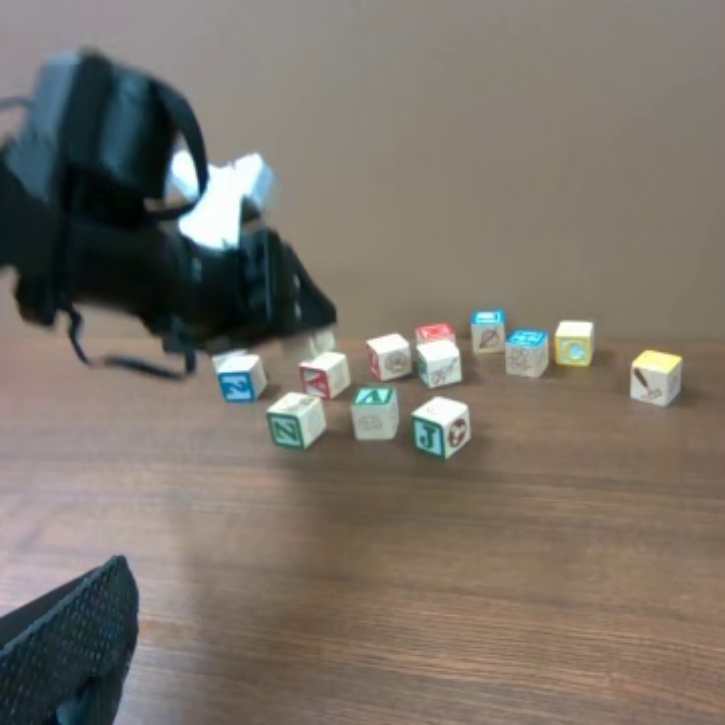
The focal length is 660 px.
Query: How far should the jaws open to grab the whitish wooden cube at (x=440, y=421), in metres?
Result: 0.04
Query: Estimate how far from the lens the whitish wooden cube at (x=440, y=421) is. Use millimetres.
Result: 455
